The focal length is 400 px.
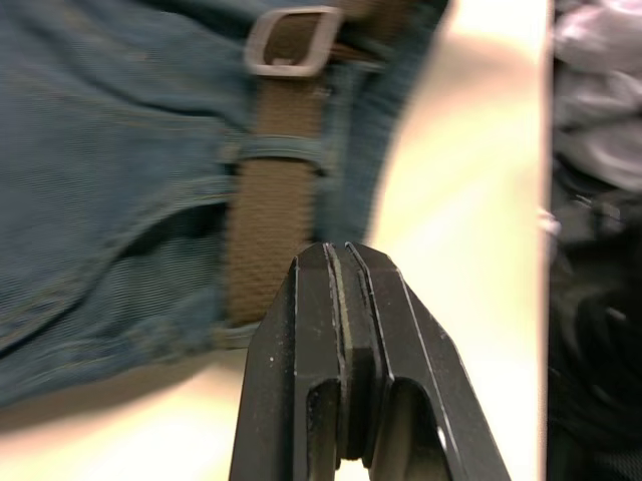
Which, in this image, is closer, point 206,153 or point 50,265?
point 50,265

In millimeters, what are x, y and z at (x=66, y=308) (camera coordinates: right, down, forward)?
(-88, 24, 136)

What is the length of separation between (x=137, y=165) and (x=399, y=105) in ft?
0.517

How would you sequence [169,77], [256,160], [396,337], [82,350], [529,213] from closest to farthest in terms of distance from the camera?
[396,337] < [82,350] < [256,160] < [169,77] < [529,213]

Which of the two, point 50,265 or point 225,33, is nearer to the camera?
point 50,265

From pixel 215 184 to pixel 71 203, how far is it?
0.190ft

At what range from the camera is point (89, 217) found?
0.156 meters

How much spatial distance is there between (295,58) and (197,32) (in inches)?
2.57

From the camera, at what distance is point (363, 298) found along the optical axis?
0.069 meters

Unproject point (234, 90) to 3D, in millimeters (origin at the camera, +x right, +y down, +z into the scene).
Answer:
(-45, -77, 205)

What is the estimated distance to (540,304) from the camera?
0.234m

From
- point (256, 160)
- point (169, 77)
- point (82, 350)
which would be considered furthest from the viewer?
point (169, 77)

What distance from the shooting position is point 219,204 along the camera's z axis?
0.160 meters

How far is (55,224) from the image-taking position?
0.151 meters

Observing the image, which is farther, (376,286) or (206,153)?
(206,153)

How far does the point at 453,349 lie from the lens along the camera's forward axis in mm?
63

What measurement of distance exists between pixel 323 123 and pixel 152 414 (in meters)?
0.139

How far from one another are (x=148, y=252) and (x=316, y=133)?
8.6 cm

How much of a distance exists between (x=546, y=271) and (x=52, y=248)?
26.3 cm

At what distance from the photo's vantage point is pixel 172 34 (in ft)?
0.688

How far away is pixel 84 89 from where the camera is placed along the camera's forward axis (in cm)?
18.2

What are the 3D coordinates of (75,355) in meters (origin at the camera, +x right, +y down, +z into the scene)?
(-0.081, 0.039, 0.130)

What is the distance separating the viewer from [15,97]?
170 millimetres
